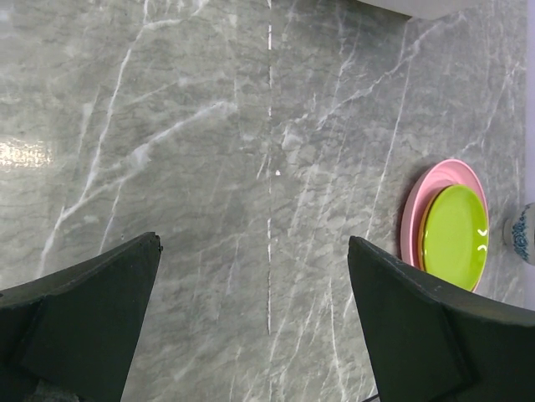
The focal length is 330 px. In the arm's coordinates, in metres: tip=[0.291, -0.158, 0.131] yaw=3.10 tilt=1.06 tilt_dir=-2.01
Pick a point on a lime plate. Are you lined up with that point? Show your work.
Lime plate: at (456, 236)
Spot straight below the gripper: (169, 232)
Gap right in the picture ≈ 0.390 m
Gap up in the picture ≈ -0.010 m
Picture right, in the arm's axes = (cos(yaw), sin(yaw)) = (cos(3.10), sin(3.10)) = (-0.999, 0.042)
Picture up, in the arm's axes = (-sin(yaw), cos(yaw)) = (-0.042, -0.999)
Move = gap right × picture right + gap up × picture up = 0.390 × (-0.999, 0.042) + (-0.010) × (-0.042, -0.999) = (-0.389, 0.026) m
Target = tip + move = (0.291, -0.158) + (-0.389, 0.026) = (-0.098, -0.132) m
Distance to move = √((-0.389)² + 0.026²) = 0.390 m
Lined up (within 0.02 m)? 0.390 ≥ 0.02, so no
